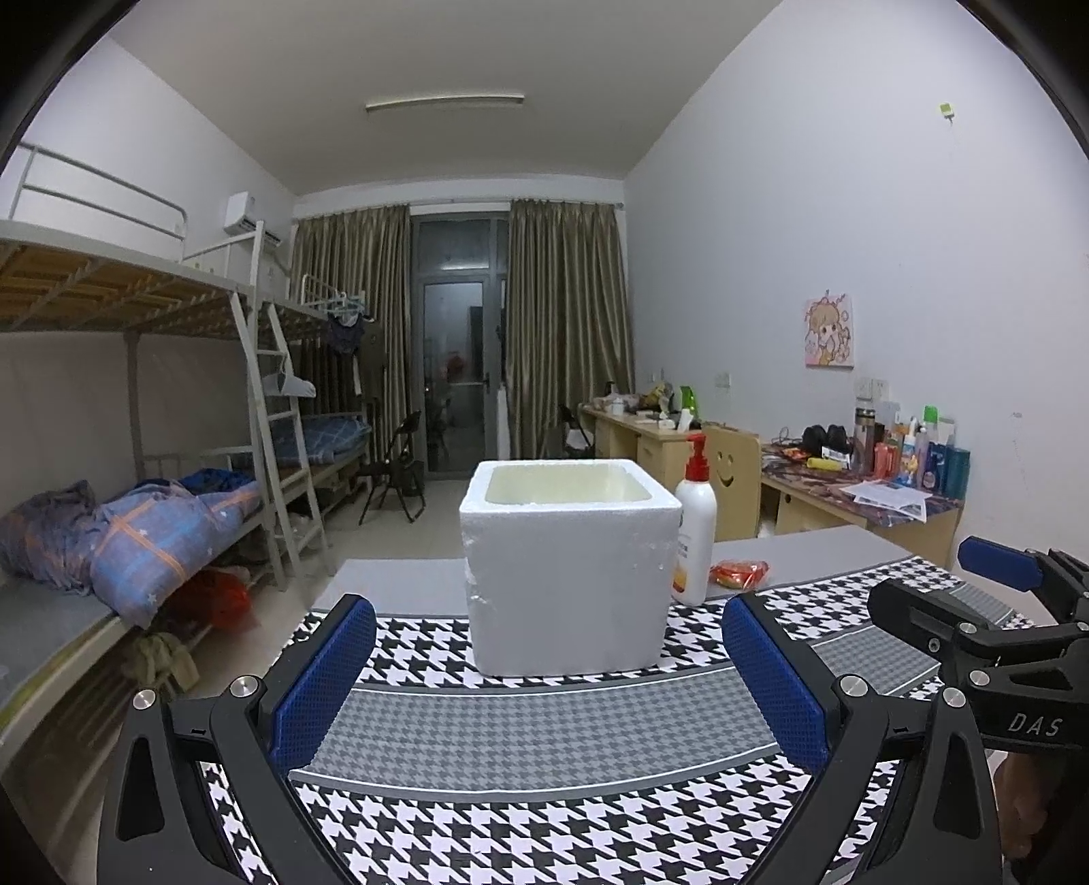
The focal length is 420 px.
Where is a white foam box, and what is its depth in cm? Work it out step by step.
Position in the image: (569, 545)
Endpoints: (466, 570), (674, 565)
Apparent span = sqrt((674 - 466)^2 + (570 - 565)^2) = 208 px
Real span ≈ 16.6 cm
Distance = focal length * real span / apparent span = 420 * 16.6 / 208 = 33.5 cm
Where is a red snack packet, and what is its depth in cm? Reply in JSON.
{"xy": [739, 576], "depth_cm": 48.2}
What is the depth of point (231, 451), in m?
1.62
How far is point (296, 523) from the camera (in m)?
2.10
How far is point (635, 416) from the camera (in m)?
2.73
